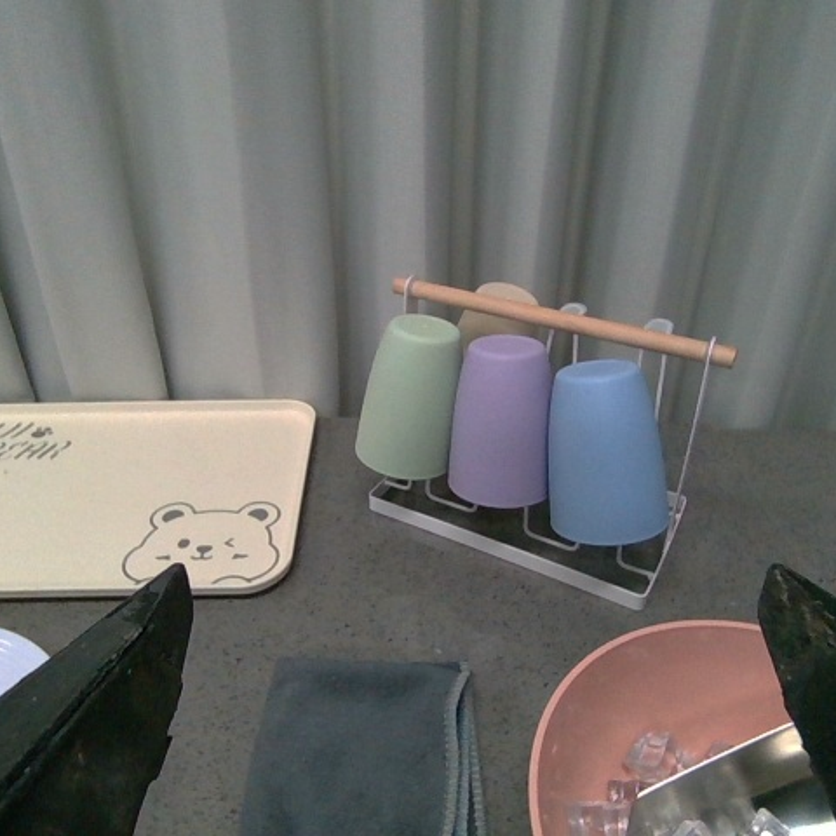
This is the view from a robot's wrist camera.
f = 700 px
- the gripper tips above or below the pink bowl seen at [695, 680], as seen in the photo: above
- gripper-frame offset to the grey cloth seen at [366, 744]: 0.029 m left, 0.269 m down and 0.163 m forward
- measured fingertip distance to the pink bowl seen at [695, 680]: 0.302 m
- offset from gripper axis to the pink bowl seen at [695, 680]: 0.138 m right and 0.215 m down
